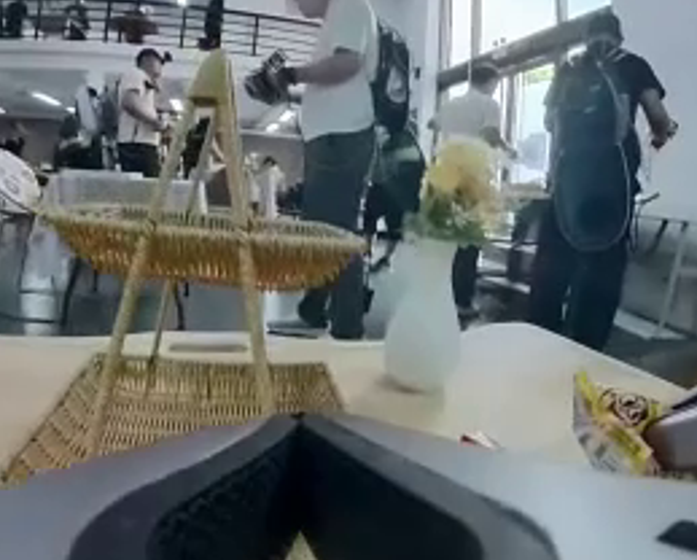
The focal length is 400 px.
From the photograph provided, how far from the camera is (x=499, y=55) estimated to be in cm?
458.1

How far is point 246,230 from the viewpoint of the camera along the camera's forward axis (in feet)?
0.731

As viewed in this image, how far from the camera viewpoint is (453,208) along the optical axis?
46.3 centimetres

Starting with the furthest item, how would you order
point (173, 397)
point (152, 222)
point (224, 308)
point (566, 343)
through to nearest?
point (224, 308) → point (566, 343) → point (173, 397) → point (152, 222)

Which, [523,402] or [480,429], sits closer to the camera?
[480,429]

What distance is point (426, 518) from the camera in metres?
0.072

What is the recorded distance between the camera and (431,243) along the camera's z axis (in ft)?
1.661

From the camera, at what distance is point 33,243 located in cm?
135.2

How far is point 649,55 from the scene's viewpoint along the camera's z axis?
2653 mm

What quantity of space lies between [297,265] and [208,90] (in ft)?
0.381

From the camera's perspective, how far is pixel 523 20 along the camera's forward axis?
4.201m

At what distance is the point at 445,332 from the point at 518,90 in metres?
5.050

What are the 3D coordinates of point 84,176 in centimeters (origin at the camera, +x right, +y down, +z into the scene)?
(-104.5, -39.5, 136.5)

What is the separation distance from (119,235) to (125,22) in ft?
22.234

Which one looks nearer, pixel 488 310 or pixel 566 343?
pixel 566 343

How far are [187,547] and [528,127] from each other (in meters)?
5.200

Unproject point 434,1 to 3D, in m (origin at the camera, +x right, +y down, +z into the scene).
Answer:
(1.448, -4.219, 5.363)

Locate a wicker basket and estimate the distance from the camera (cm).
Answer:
(189, 246), 21.6 cm
